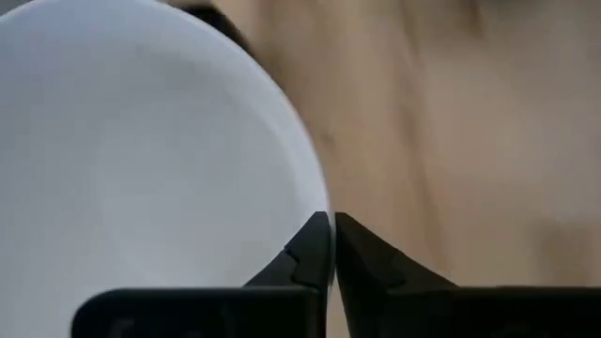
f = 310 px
A string stretched from pixel <498, 213> to the white bowl at <141, 169> would measure 21.7 centimetres.
The camera's distance to the white bowl at <141, 169> comes out to 15.2 centimetres.
When pixel <239, 216> and pixel <412, 85> are compared by camera distance, the farther is pixel <412, 85>.
Of pixel <330, 169> and pixel <520, 76>, the more distant from the viewpoint is pixel <330, 169>.
